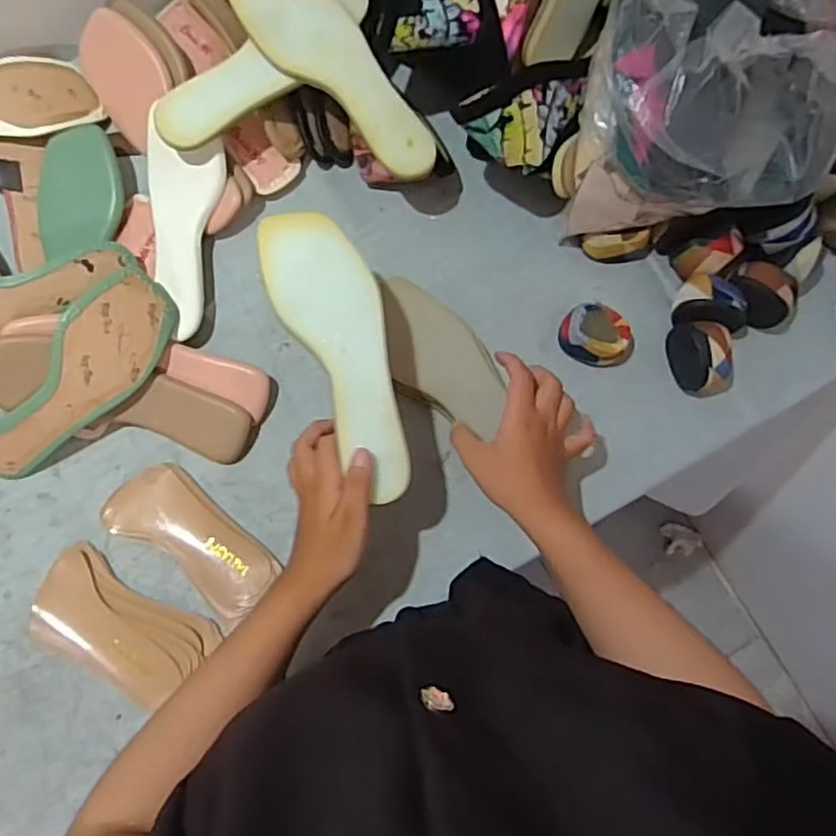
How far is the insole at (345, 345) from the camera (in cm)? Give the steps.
Opposite edges: (279, 213), (404, 494)
Actual span ≈ 24.3 cm
Span in pixels = √((404 − 279)² + (494 − 213)²) = 308 px
Focal length ≈ 660 px
Depth = focal length × actual span / span in pixels = 660 × 24.3 / 308 = 52.1 cm
